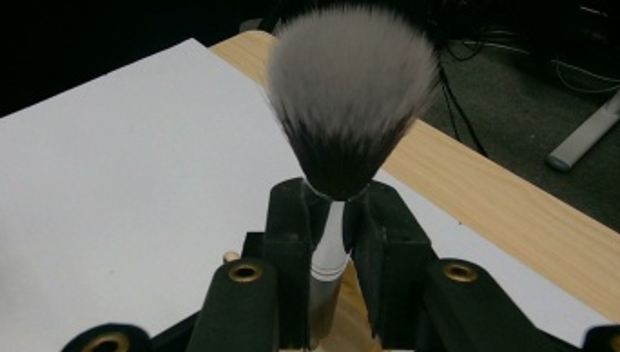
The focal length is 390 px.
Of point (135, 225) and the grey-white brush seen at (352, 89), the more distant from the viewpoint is point (135, 225).
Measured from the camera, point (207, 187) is 34.2 centimeters away.
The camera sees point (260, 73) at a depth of 48.9 centimeters.
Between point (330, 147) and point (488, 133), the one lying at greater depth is point (488, 133).
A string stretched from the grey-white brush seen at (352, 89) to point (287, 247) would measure 3.2 centimeters.
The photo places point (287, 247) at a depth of 7.7 centimeters.
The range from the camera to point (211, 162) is 36.2 centimeters.
